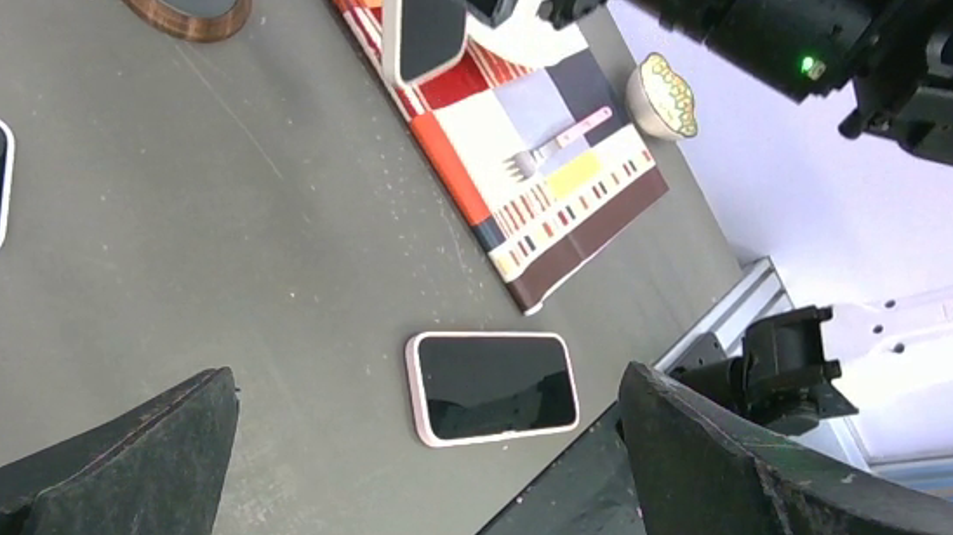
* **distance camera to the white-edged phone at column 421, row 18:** 36.3 cm
